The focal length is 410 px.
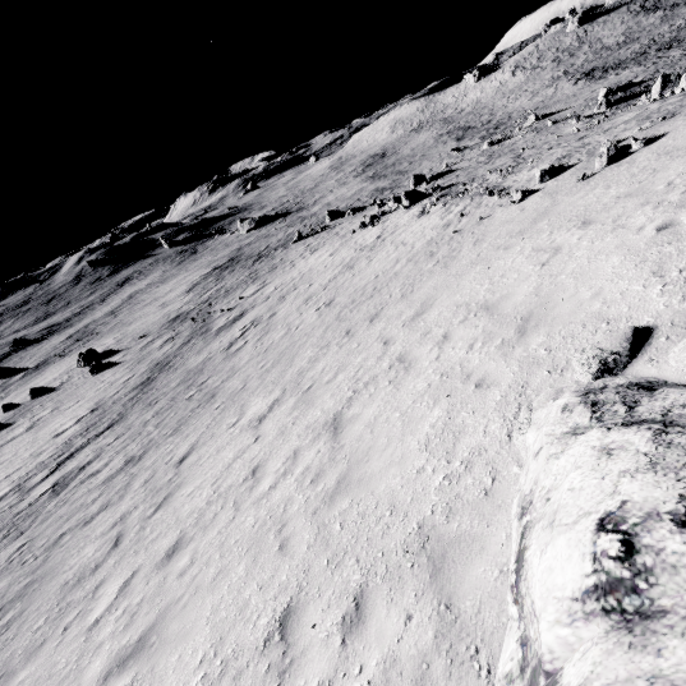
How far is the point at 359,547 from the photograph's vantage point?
5540mm

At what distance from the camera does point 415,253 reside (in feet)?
54.6

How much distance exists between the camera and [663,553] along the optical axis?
235 centimetres

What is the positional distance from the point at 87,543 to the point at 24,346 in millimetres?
64283

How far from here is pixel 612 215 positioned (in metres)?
8.99

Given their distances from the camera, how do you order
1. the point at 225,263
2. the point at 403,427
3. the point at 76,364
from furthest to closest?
the point at 225,263
the point at 76,364
the point at 403,427

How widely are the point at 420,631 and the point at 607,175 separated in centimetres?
1252

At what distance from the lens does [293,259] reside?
3568cm

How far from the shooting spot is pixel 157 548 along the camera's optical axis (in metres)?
8.60

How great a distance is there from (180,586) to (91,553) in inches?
176

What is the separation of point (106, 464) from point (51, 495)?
90.2 inches

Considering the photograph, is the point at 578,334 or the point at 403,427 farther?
the point at 403,427

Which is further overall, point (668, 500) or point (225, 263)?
point (225, 263)

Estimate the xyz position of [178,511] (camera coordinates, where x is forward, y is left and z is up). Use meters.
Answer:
(9.46, 3.90, -4.00)

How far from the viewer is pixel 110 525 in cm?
1064

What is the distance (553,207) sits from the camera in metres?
11.9

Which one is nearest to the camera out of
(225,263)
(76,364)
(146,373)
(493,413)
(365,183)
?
(493,413)

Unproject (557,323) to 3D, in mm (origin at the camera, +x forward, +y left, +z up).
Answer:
(6872, -3577, 310)

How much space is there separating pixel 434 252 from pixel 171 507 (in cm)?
1181

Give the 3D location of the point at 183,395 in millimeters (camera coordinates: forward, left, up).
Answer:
(17047, 6722, -2221)

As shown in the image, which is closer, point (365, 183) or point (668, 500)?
point (668, 500)

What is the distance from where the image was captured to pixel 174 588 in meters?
7.19

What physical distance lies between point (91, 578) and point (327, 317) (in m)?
10.7
